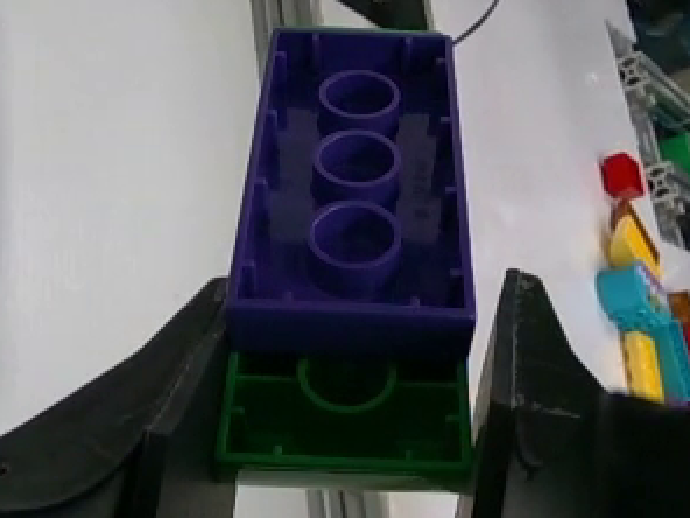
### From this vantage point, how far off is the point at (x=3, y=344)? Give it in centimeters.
The point at (x=3, y=344) sits about 27.8 centimeters away.

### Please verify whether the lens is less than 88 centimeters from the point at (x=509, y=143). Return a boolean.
True

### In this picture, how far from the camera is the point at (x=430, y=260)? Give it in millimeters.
131 millimeters, roughly.

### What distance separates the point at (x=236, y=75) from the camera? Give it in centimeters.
The depth is 40.7 centimeters.

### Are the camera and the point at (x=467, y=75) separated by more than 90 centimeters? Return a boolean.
False

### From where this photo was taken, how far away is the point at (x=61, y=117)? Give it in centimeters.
Around 32.0 centimeters.

